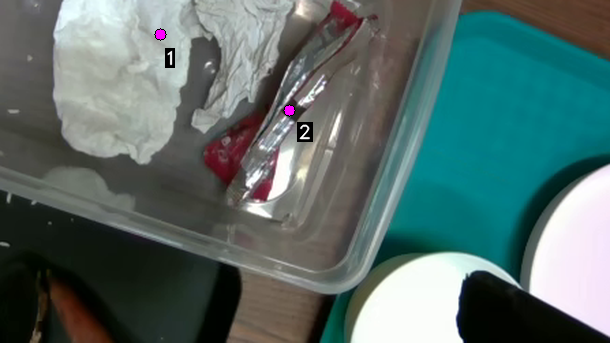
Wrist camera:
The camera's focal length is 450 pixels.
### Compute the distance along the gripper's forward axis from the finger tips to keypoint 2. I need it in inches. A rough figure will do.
7 inches

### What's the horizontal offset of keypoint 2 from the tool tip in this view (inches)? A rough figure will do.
1 inch to the right

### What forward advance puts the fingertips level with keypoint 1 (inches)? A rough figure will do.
8 inches

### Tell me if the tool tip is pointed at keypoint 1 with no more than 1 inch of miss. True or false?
false

